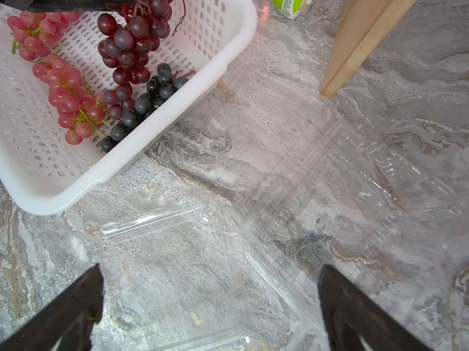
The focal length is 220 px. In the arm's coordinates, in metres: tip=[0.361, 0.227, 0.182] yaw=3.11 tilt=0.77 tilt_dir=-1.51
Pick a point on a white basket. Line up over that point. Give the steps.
White basket: at (24, 144)
Where the gripper would land: (221, 247)
Gap right in the image ≈ -0.188 m
Gap up in the image ≈ 0.091 m
Image right, in the arm's axes = (cos(yaw), sin(yaw)) = (cos(3.11), sin(3.11)) = (-1.000, 0.032)
Image up, in the arm's axes = (-sin(yaw), cos(yaw)) = (-0.032, -1.000)
Move = gap right × image right + gap up × image up = -0.188 × (-1.000, 0.032) + 0.091 × (-0.032, -1.000) = (0.185, -0.097) m
Goal = tip + move = (0.361, 0.227) + (0.185, -0.097) = (0.546, 0.130) m
Distance to move = √(0.185² + (-0.097)²) = 0.209 m
Lined up already (within 0.02 m)? 0.209 ≥ 0.02, so no
